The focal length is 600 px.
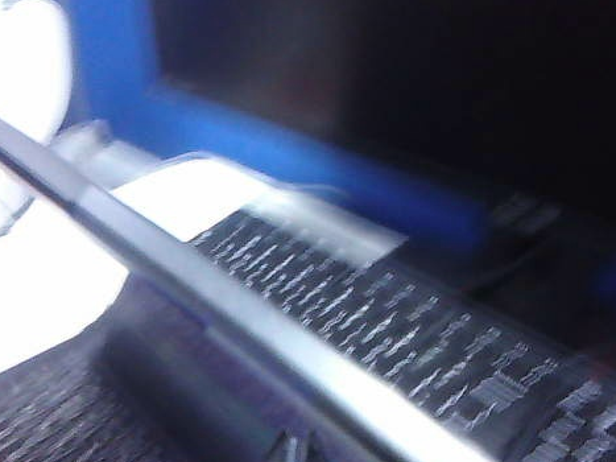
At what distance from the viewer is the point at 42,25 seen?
56.6 cm

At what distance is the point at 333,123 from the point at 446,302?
147 mm

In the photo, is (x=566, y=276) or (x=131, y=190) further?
(x=131, y=190)

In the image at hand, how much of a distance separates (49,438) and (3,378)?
6.3 centimetres

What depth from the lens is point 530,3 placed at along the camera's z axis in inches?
10.34

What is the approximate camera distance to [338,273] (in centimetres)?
44.6

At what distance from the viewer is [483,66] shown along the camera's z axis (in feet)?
0.957

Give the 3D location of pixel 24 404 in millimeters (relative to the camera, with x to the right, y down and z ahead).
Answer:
(-163, 100, 366)

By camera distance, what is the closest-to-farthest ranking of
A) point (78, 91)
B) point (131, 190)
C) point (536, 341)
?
point (536, 341) < point (131, 190) < point (78, 91)

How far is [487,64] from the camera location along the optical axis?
290mm

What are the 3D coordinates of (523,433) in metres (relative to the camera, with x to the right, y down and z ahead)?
(0.119, 0.112, 0.331)

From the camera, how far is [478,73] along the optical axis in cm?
29.5

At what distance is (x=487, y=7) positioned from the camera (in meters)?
0.277

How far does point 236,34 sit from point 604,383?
0.318 metres

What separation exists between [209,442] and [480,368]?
0.165 m

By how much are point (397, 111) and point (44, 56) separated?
0.389 meters

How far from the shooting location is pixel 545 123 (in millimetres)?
284

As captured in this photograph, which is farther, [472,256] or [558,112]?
[472,256]

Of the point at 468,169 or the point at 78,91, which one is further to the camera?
the point at 78,91

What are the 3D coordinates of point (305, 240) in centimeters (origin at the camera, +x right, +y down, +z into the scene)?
(-0.2, 0.8, 48.0)

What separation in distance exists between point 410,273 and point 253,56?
217 millimetres

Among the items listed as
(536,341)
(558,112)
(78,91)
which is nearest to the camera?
(558,112)

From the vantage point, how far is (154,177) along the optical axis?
0.653m
